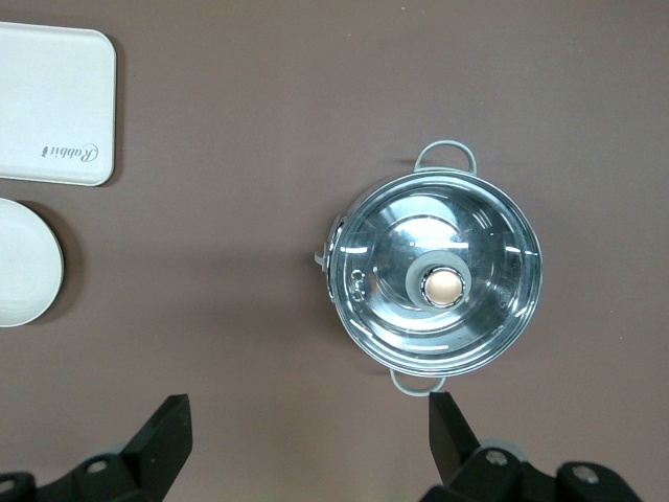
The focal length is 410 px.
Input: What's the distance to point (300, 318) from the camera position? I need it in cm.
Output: About 61.4 centimeters.
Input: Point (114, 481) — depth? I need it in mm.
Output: That's 97 millimeters.
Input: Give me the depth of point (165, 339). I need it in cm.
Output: I'd estimate 63.0 centimeters.
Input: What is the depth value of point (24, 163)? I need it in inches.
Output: I'd estimate 23.8 inches.
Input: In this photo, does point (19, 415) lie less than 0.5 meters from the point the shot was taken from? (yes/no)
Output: No.
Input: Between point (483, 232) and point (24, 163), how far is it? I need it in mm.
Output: Estimated: 675 millimeters.
